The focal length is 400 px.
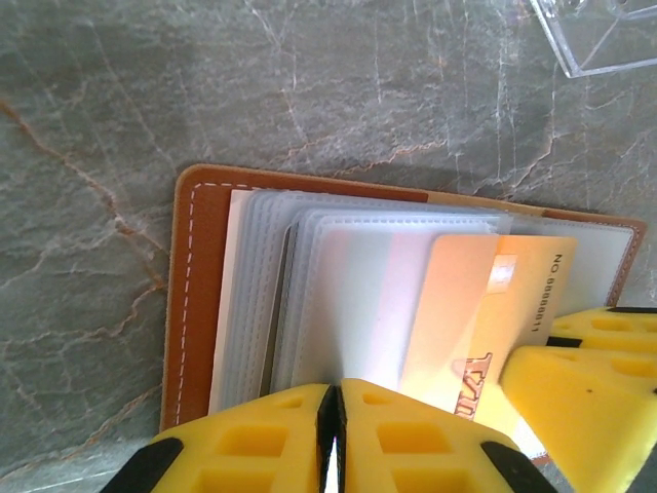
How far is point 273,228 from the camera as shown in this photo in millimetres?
77

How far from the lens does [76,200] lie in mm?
69

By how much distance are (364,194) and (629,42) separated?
9.9 centimetres

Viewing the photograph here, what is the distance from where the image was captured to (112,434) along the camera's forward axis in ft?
0.280

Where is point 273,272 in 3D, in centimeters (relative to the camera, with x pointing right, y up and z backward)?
(-1.0, -0.5, -7.9)

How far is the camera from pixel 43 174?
6.5 centimetres

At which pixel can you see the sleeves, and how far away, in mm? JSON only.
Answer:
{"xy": [339, 298], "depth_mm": 82}

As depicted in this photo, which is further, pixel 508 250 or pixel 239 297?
pixel 508 250

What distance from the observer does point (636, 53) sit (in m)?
0.123

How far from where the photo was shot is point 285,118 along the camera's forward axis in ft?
0.264

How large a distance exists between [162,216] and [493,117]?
3.36 inches

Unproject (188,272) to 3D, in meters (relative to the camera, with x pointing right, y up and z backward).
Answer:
(-0.026, -0.005, -0.077)

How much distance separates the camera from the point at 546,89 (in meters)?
0.111

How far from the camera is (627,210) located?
15.0 cm

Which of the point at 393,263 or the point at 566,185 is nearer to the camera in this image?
the point at 393,263

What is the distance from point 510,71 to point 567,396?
0.085 meters

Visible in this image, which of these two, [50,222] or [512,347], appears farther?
[512,347]
